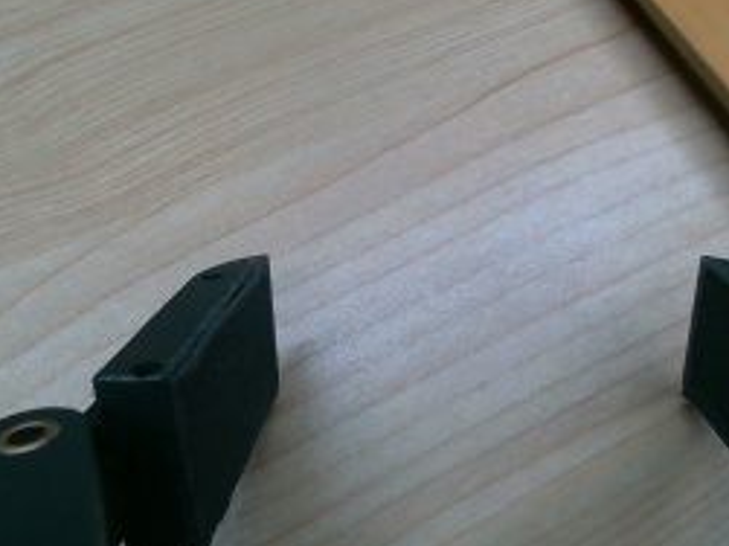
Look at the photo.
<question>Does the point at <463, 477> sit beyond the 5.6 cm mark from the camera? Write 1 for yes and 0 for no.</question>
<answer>1</answer>
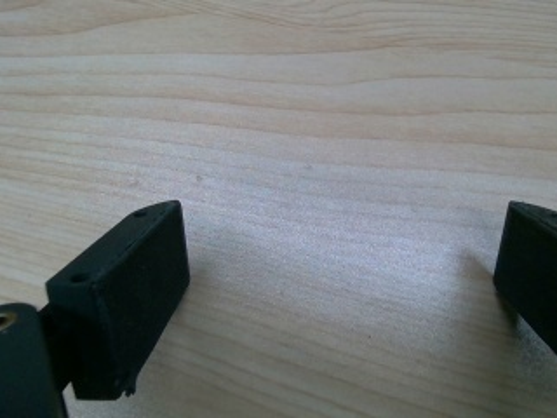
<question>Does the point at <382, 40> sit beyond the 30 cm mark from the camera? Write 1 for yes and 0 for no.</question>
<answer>0</answer>
